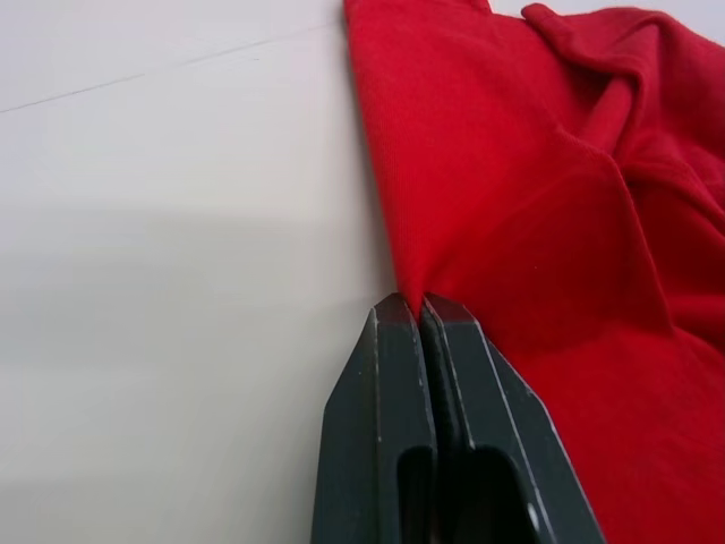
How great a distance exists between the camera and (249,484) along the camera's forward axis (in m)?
0.079

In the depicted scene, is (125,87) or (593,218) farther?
(125,87)

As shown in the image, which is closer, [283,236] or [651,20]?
[283,236]

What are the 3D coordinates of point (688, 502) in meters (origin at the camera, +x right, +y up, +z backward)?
(0.058, -0.041, -0.078)

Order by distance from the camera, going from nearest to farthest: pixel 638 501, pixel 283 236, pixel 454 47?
pixel 638 501 < pixel 283 236 < pixel 454 47

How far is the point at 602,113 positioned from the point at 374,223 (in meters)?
0.091

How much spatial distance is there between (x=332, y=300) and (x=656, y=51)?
159mm

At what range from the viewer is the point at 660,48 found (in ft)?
0.548

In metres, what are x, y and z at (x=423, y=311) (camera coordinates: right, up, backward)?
(0.011, -0.007, -0.081)

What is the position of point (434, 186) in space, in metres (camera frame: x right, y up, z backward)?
(0.018, 0.021, -0.113)

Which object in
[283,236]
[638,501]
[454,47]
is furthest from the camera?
[454,47]

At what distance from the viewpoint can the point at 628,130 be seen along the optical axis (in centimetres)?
14.2

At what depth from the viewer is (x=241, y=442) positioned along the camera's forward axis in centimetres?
8.2

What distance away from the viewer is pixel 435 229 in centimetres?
10.4

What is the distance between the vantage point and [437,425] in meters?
0.064

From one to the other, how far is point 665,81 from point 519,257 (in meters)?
0.117

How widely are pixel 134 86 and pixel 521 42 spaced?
0.146m

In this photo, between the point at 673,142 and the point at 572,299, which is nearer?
the point at 572,299

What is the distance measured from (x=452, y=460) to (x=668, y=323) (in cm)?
7.2

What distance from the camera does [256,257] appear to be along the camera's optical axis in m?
0.105

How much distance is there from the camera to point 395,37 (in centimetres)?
16.0

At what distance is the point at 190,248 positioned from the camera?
0.342 feet

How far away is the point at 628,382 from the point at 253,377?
78mm
